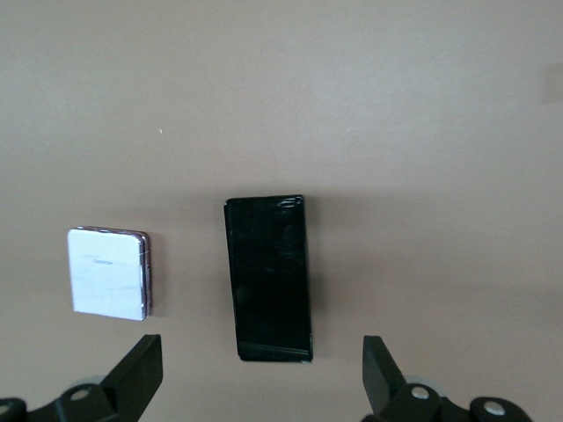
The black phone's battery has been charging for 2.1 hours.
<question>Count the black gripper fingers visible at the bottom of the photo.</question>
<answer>There are two black gripper fingers.</answer>
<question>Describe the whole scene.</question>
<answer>A plain beige surface fills the view, with a small pale squarish device on the left and a long, glossy black phone near the middle. Two black gripper fingers reach in from the bottom corners, and soft shadows fall to the right of the objects.</answer>
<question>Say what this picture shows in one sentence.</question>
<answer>A pale, squarish folded phone and a long black phone lie on a plain beige surface, with two black gripper fingers at the bottom edge.</answer>
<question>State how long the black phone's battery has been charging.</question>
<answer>2.1 hours</answer>
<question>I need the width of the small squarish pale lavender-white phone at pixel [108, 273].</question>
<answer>3.1 in</answer>
